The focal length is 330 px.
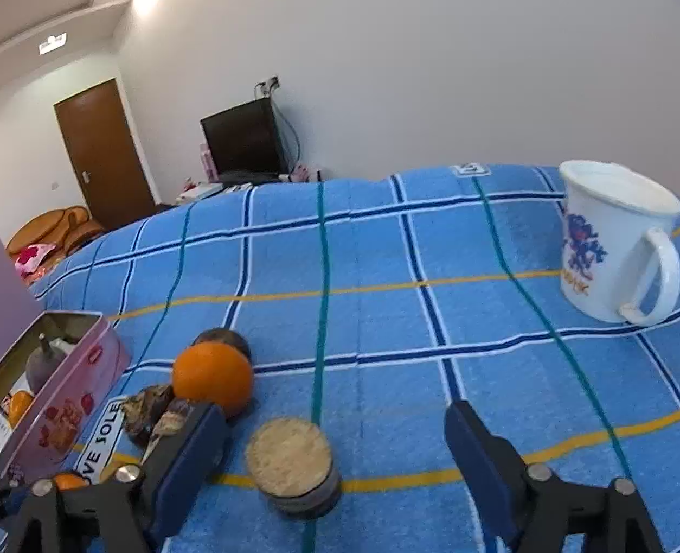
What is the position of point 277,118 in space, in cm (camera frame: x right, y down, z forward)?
(-33.7, -88.8, 167.8)

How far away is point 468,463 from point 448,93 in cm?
127.2

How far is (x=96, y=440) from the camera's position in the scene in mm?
164

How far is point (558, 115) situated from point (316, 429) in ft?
3.81

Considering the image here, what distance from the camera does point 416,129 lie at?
1226 millimetres

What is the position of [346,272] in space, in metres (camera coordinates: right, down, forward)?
(0.005, -0.004, 0.285)

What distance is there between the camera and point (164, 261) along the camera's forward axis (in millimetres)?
328

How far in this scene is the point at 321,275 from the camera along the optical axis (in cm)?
28.7

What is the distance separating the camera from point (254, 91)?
1694mm

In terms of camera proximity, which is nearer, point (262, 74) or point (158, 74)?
point (262, 74)

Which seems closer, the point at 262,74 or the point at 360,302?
the point at 360,302

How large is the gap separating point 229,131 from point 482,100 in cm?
148.3

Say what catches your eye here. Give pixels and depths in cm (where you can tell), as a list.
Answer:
- dark monitor (245, 141): 179.1 cm
- white enamel mug (614, 239)

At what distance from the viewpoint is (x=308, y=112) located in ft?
5.11

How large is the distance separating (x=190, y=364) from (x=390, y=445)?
11.2 cm

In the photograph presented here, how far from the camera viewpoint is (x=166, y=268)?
32.4 centimetres

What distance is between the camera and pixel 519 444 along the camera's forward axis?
0.12 metres

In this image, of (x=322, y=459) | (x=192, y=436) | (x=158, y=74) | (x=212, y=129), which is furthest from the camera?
(x=158, y=74)
